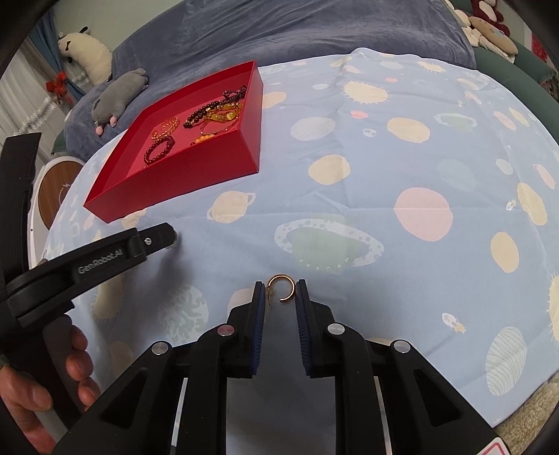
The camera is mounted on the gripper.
### How far from point (305,146) is point (365,310)?
A) 8 cm
B) 29 cm
C) 15 cm
C

### Is point (261,226) in front of point (305,146), as seen from the camera?
A) No
B) Yes
B

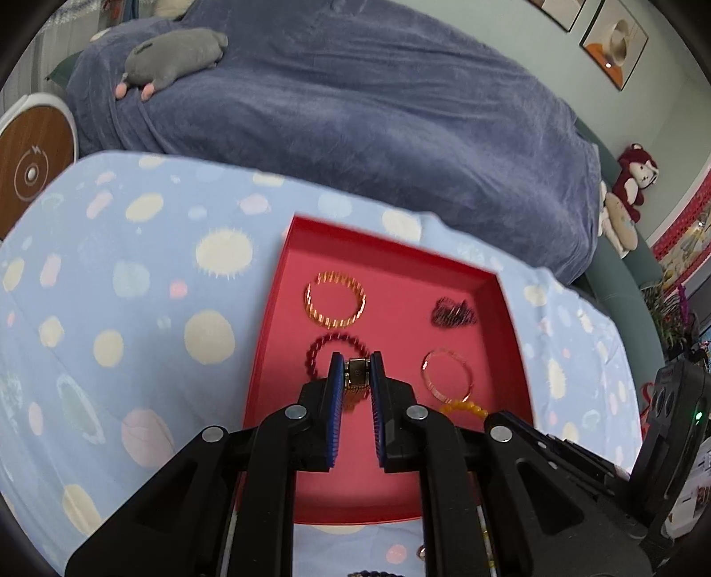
### How far from point (221,424) is point (383,90)?
A) 109 cm
B) 64 cm
C) 37 cm
A

### Is point (174,413) in front of point (337,237), as seen from the camera?
A) Yes
B) No
A

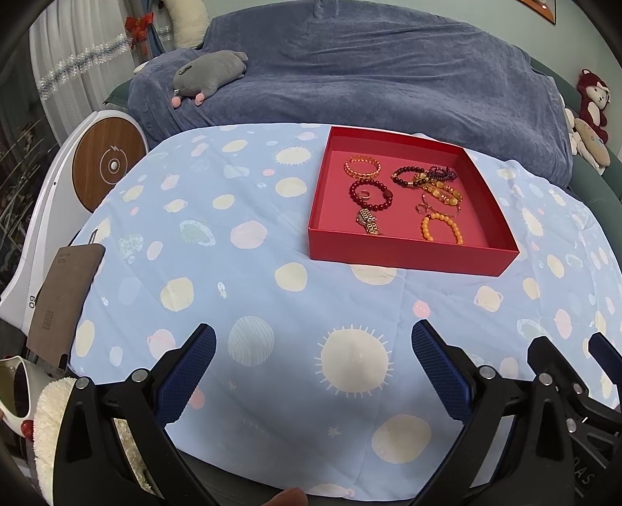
### How far from point (428,299) is point (422,326)?
A) 15 cm
B) 8 cm
A

### Is point (428,299) in front of point (190,437), as seen from the camera?
A) No
B) Yes
A

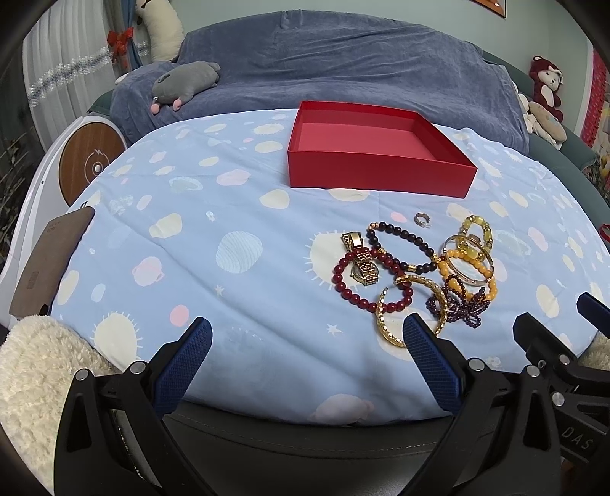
### How far from point (455,396) is point (389,258)?
A) 31 cm
B) 64 cm
C) 132 cm
D) 15 cm
D

### Is point (455,396) in front of point (464,197), as seen from the camera?
A) No
B) Yes
B

